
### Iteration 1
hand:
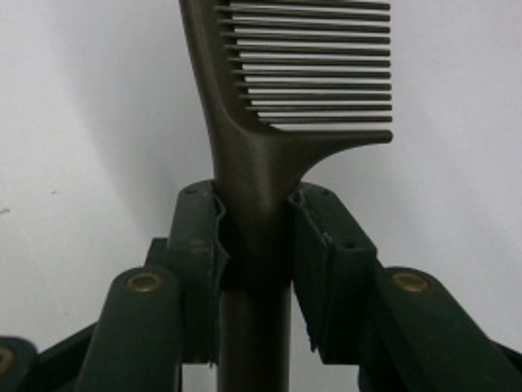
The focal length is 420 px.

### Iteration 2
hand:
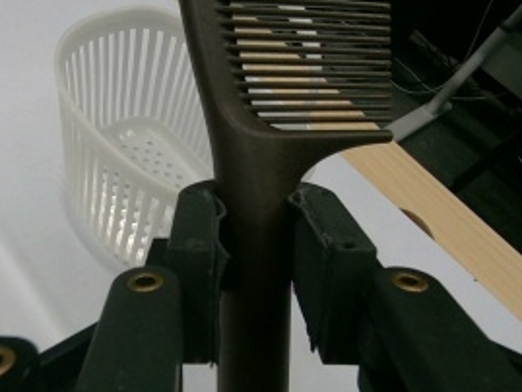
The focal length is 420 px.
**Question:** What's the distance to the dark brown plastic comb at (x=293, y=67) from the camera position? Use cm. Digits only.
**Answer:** 8.0

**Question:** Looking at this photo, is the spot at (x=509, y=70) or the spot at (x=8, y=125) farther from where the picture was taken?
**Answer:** spot at (x=509, y=70)

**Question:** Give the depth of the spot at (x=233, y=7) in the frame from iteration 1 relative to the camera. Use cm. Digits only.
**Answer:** 7.3

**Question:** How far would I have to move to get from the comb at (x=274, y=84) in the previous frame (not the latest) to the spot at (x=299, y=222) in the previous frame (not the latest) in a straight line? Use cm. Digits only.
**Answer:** 2.6

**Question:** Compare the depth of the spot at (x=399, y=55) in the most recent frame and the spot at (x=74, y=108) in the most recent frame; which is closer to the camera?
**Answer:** spot at (x=74, y=108) in the most recent frame

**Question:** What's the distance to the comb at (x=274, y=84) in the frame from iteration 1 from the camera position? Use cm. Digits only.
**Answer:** 7.7

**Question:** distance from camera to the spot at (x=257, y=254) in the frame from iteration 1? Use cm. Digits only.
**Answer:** 8.1

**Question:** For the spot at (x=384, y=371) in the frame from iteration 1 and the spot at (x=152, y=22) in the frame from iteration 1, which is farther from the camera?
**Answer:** spot at (x=152, y=22) in the frame from iteration 1

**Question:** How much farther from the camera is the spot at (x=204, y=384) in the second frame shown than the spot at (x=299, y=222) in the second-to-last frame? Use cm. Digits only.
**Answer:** 13.9

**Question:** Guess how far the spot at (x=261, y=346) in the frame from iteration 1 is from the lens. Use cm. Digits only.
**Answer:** 8.5

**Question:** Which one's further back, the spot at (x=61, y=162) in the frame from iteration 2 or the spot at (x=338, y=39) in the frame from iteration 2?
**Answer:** spot at (x=61, y=162) in the frame from iteration 2

